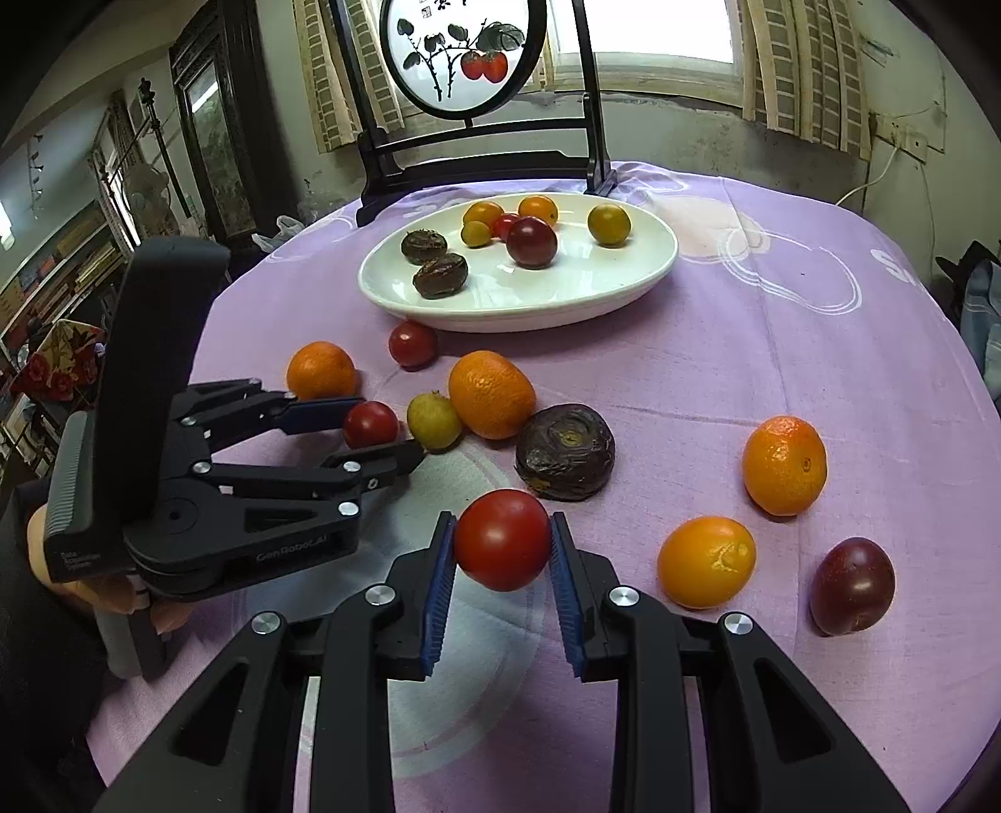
Input: Tell me the width of the wrinkled dark fruit in the real world.
(A) 0.073 meters
(B) 0.043 meters
Output: (B)
Input: Which is nearer in depth, the orange tomato or the wrinkled dark fruit?
(A) the wrinkled dark fruit
(B) the orange tomato
Output: (B)
